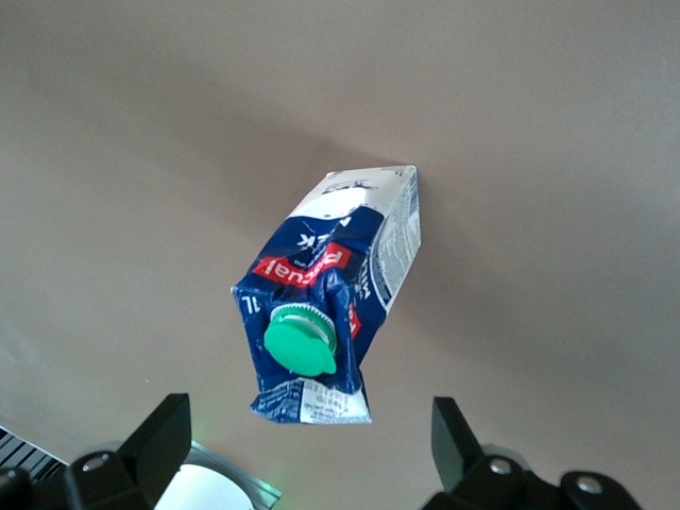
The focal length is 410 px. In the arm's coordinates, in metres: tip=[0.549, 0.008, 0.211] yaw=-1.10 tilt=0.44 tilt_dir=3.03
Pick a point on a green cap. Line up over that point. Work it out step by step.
Green cap: at (301, 340)
Spot straight below the gripper: (328, 372)
Gap right in the image ≈ -0.009 m
Gap up in the image ≈ 0.019 m
Image right, in the arm's axes = (cos(yaw), sin(yaw)) = (cos(-1.10), sin(-1.10)) = (0.454, -0.891)
Image up, in the arm's axes = (-sin(yaw), cos(yaw)) = (0.891, 0.454)
Move = gap right · image right + gap up · image up = -0.009 · (0.454, -0.891) + 0.019 · (0.891, 0.454) = (0.013, 0.017) m
Goal = tip + move = (0.549, 0.008) + (0.013, 0.017) = (0.562, 0.025) m
Distance to move = √(0.013² + 0.017²) = 0.021 m
Lined up before the move (within 0.02 m)? 0.021 ≥ 0.02, so no
